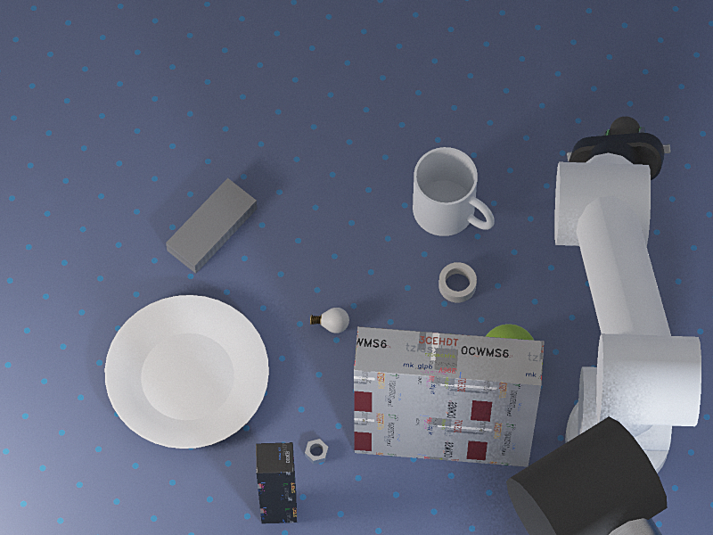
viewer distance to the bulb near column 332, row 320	12 ft
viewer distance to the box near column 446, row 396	11 ft
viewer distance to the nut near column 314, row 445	12 ft
